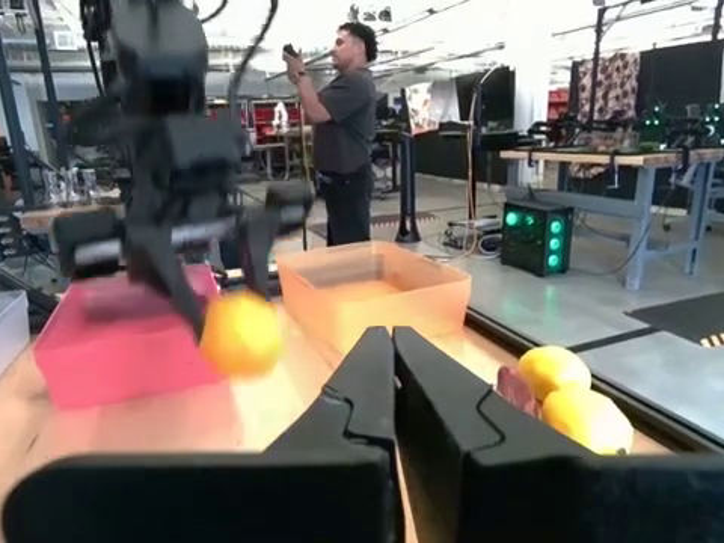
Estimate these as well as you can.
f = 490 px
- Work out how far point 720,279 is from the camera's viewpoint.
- 125.7 inches
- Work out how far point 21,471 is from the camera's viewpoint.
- 14.8 inches
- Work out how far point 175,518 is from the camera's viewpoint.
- 1.4 inches
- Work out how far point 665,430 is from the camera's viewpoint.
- 15.6 inches
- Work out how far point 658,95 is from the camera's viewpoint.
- 146.5 inches
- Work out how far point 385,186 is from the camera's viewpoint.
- 197.0 inches
